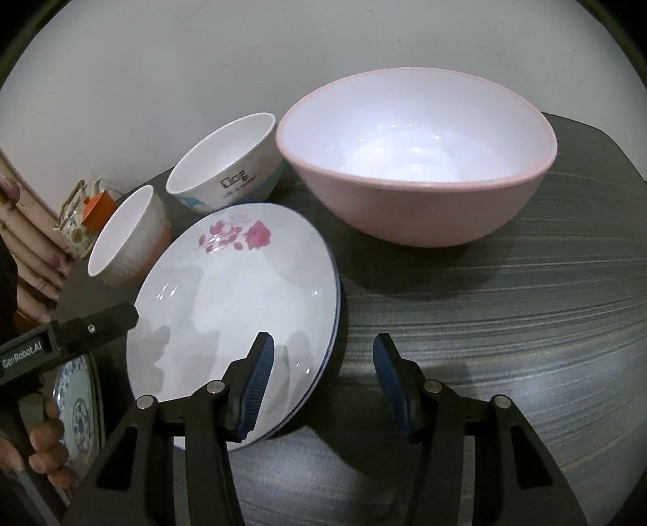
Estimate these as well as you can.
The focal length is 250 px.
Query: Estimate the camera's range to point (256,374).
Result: 8.5 cm
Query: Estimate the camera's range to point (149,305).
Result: 16.6 cm
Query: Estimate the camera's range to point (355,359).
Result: 12.6 cm
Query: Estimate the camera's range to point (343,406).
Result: 11.6 cm
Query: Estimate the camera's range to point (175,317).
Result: 16.8 cm
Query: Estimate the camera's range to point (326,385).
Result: 12.3 cm
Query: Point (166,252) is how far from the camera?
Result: 18.1 cm
